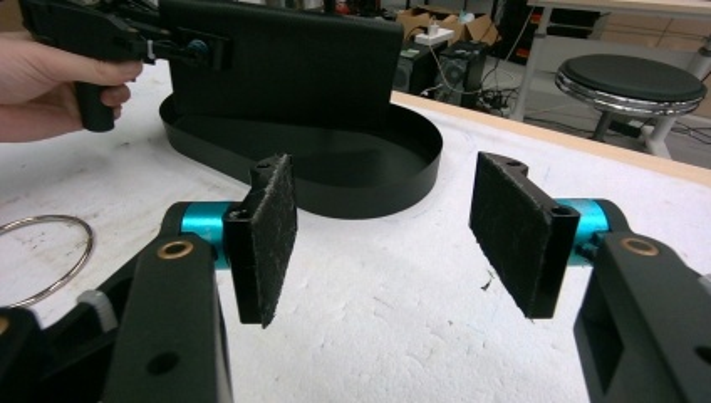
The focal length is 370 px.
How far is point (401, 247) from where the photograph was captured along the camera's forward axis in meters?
0.255

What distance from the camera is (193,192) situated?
0.991 feet

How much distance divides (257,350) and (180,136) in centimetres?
22.2

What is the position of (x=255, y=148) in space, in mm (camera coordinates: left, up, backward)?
(97, 51, -358)

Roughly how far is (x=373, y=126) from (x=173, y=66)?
0.571 feet

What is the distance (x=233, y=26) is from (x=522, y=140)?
11.54 inches

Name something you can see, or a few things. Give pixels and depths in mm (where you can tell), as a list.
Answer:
- case (284, 59): 295 mm
- tray (368, 182)

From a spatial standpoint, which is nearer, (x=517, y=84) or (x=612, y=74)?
(x=612, y=74)

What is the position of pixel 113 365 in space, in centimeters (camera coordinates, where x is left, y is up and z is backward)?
(3.2, -2.2, -4.8)

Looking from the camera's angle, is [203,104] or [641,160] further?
[641,160]

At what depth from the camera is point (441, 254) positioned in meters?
0.250

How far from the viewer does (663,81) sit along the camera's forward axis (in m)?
0.854

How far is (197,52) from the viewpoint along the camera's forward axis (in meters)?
0.286

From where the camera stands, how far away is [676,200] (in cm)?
30.1

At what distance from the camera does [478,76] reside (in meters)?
1.792

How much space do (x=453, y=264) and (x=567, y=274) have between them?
73 mm

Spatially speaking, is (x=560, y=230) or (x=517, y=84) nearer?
(x=560, y=230)

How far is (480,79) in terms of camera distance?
5.978 ft
